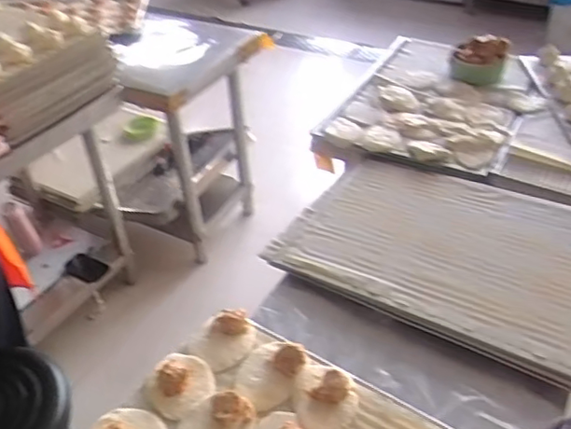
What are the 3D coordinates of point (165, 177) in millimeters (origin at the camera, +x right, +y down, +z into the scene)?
(-492, -151, 2405)

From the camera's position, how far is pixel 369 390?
0.801 meters

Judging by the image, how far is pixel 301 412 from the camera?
76.5 centimetres

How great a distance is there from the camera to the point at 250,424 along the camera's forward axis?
0.756 meters

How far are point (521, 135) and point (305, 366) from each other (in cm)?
77.2

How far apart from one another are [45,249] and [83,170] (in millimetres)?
327

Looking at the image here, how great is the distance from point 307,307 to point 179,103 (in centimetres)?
90.3

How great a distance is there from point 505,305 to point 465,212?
9.53 inches

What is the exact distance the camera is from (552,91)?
1395 mm

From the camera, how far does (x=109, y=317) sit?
2051 mm

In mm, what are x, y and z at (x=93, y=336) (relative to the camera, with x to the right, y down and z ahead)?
(-644, 409, 1967)

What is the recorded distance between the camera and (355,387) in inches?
31.52

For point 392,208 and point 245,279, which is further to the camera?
point 245,279

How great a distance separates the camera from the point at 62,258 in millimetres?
2142

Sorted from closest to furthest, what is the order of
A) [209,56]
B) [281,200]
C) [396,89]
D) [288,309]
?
[288,309] → [396,89] → [209,56] → [281,200]

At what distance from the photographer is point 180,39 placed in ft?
6.900

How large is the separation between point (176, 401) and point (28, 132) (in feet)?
3.111

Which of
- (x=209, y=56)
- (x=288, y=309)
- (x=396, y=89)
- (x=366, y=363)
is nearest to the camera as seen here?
(x=366, y=363)

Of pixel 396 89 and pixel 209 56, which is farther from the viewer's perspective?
pixel 209 56

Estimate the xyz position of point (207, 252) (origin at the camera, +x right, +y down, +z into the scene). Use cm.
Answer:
(-29.7, 14.4, 222.9)

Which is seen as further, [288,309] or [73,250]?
[73,250]

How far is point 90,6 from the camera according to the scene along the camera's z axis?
7.398 ft

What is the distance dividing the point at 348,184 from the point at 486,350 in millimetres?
471
